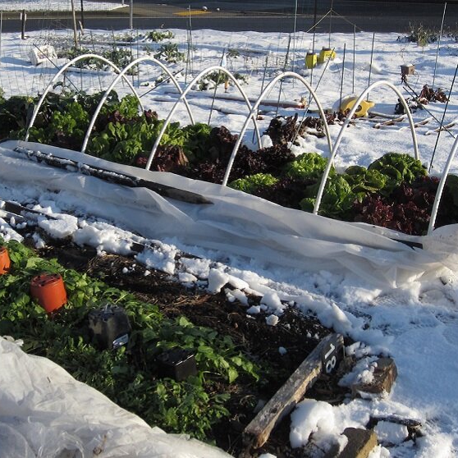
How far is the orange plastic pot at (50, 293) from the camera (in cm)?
400.4
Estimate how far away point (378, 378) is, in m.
3.633
